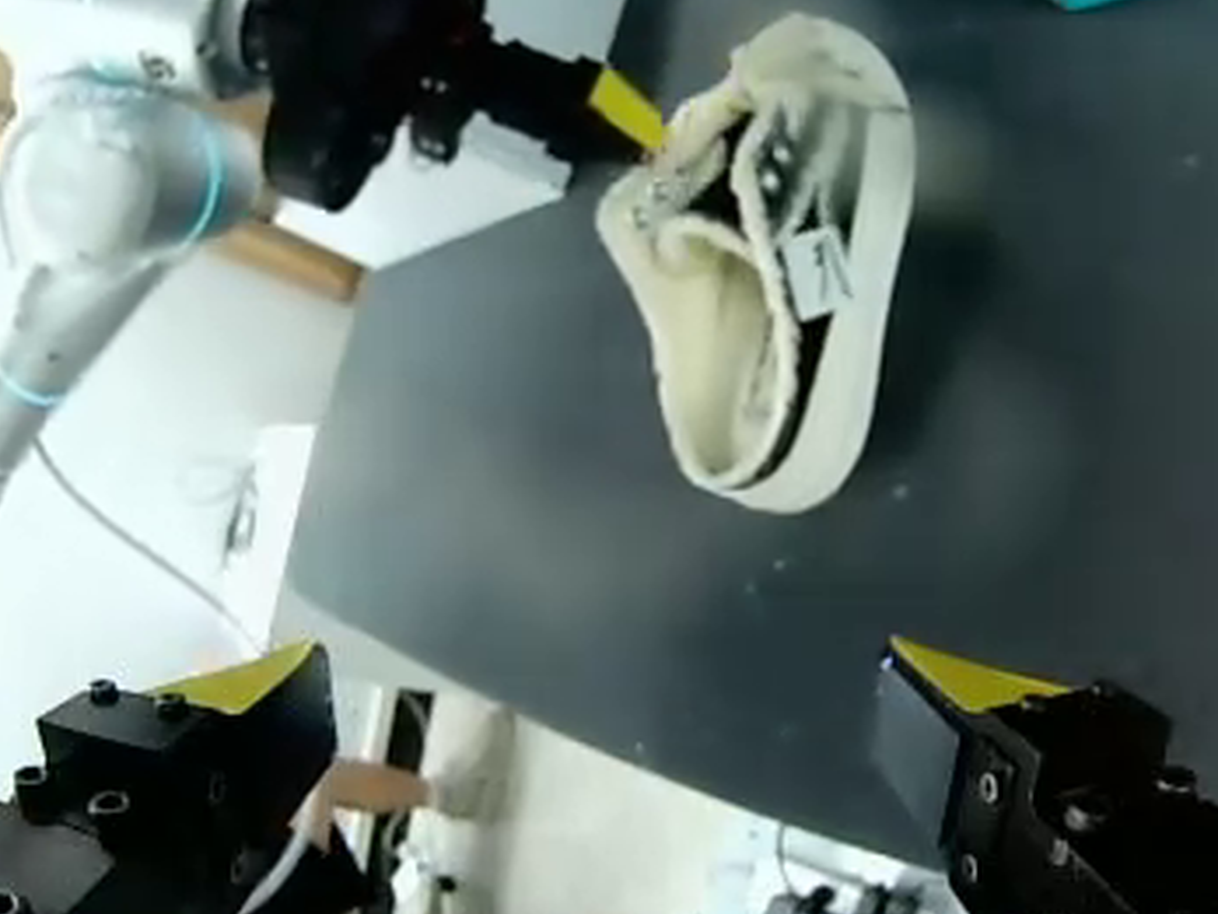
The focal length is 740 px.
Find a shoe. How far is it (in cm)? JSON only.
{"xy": [757, 232], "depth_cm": 27.1}
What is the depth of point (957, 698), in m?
0.083
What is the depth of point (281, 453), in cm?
137.7
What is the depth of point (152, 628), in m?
1.347
